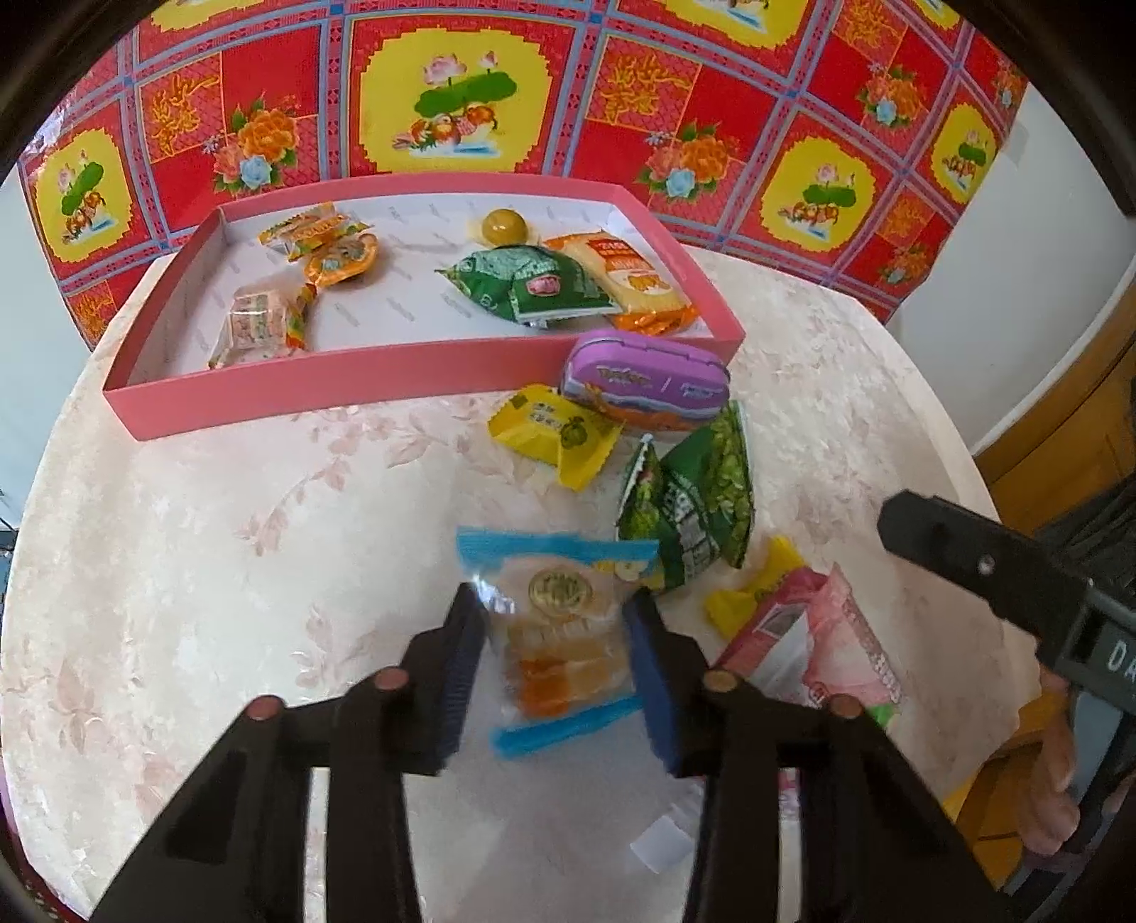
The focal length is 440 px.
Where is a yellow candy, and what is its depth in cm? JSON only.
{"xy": [538, 424], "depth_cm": 14.7}
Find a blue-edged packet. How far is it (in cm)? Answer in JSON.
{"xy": [550, 594], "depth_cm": 10.5}
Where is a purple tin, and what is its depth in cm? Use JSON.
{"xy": [648, 383], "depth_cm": 13.7}
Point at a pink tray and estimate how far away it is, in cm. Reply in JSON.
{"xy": [435, 366], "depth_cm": 14.7}
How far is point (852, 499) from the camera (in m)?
0.185
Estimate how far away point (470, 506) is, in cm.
14.4
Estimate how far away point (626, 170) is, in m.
0.240
